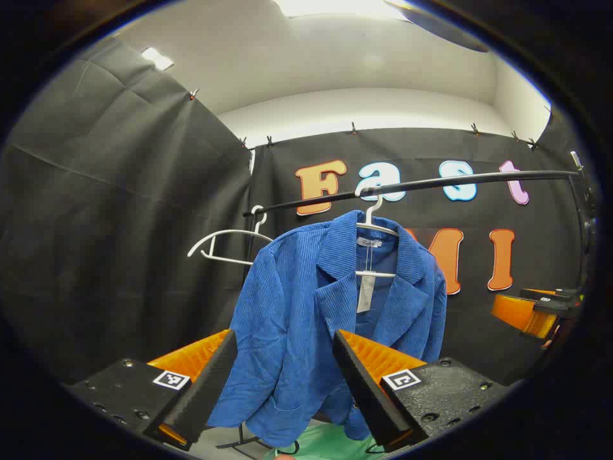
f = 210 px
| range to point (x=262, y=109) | 83 in. |
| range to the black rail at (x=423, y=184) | 13 in. |
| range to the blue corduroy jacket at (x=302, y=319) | 11 in. |
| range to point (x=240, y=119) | 86 in. |
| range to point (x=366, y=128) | 40 in. |
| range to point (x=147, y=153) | 20 in. |
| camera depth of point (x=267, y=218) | 42 in. |
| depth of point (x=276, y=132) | 75 in. |
